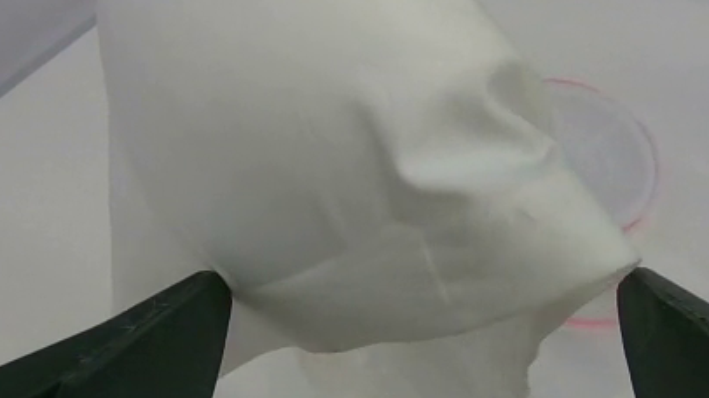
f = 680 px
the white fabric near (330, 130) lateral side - Left
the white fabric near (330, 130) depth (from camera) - 0.122m
